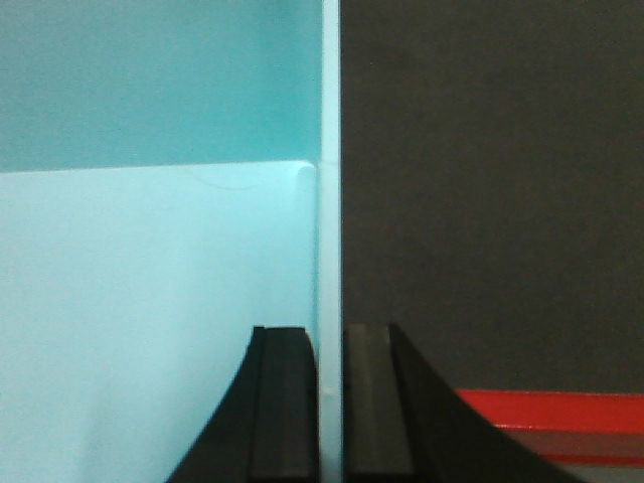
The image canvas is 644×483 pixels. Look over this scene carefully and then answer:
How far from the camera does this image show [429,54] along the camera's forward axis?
0.653 m

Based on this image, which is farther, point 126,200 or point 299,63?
point 126,200

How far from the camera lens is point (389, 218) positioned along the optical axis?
0.493m

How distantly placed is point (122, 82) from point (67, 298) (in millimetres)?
94

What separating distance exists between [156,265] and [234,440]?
0.503 ft

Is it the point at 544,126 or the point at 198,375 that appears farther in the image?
the point at 544,126

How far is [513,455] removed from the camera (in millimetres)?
67

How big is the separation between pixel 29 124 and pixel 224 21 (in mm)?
109

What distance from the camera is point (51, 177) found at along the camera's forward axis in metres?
0.241

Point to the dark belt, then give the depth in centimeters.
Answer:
[484,202], 50.4 centimeters

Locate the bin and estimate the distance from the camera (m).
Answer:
[151,283], 0.212 m

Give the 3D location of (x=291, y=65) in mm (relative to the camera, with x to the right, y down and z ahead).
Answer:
(-12, -63, 200)

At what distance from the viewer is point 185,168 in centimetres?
24.2

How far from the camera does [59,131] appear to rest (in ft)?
0.763

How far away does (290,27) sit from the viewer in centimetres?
18.3

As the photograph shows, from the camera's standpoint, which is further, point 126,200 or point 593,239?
point 593,239

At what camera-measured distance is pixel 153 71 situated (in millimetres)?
210

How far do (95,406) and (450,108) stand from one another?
20.05 inches

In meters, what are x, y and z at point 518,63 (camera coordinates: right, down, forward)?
(0.247, -0.201, 0.632)
